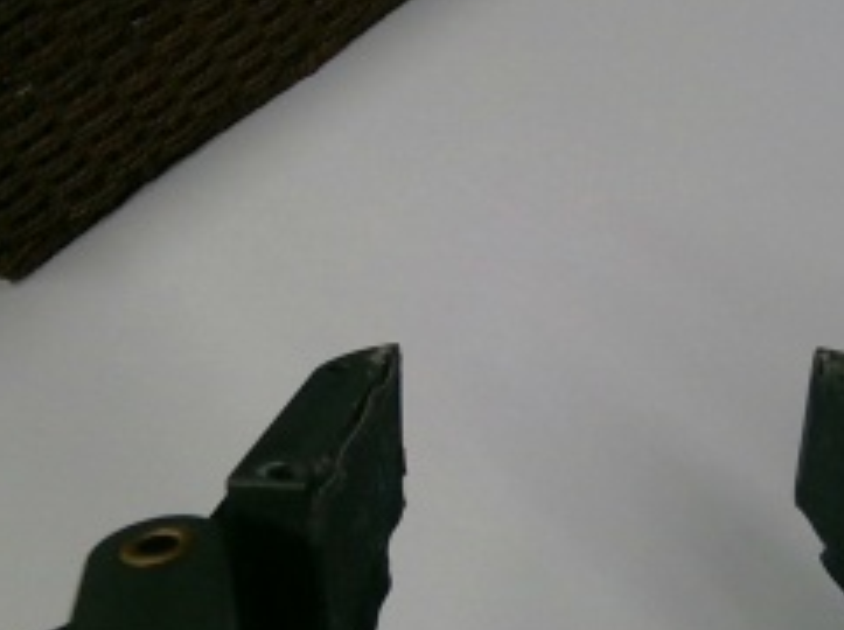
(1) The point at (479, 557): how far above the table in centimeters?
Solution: It's 0.0 cm up.
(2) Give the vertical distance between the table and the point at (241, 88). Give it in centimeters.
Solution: Its height is 1.5 cm.
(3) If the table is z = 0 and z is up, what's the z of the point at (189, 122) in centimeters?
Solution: It's 1.6 cm up.
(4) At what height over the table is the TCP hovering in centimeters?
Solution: I'd estimate 10.8 cm.
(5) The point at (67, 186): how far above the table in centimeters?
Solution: Its height is 2.6 cm.
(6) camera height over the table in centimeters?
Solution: It's 20.1 cm up.
